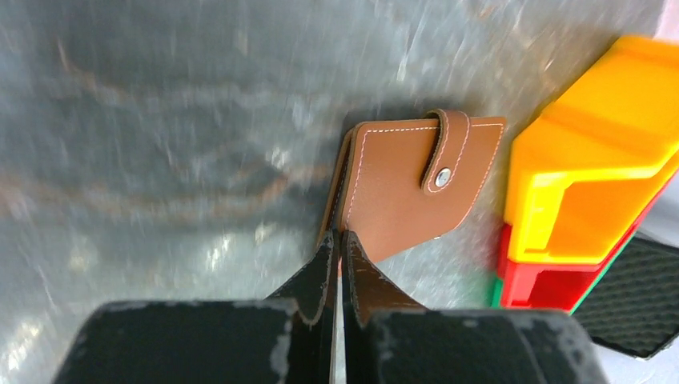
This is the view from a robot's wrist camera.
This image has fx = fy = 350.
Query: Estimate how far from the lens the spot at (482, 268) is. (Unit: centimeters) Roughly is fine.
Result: 36
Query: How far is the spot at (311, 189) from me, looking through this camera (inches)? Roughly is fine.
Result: 5
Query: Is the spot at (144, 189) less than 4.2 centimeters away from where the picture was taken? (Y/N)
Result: N
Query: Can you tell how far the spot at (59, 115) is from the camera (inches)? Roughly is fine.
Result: 3
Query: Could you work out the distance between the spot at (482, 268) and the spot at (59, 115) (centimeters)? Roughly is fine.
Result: 36
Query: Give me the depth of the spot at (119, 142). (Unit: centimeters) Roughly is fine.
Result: 9
